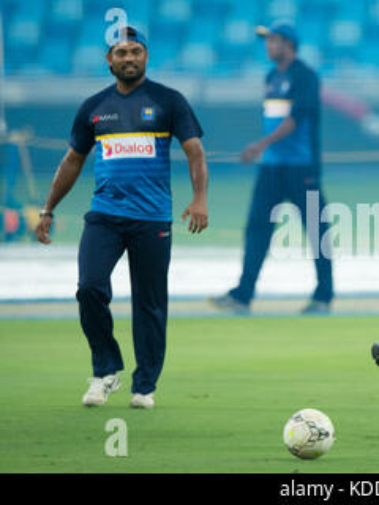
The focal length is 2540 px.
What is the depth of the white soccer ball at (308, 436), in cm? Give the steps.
Edges: (282, 433), (335, 433)
True size ≈ 24.3 cm
Size in pixels = 335 - 282 = 53 px
Depth = focal length · true size / size in pixels = 2540 · 24.3 / 53 = 1164.6 cm
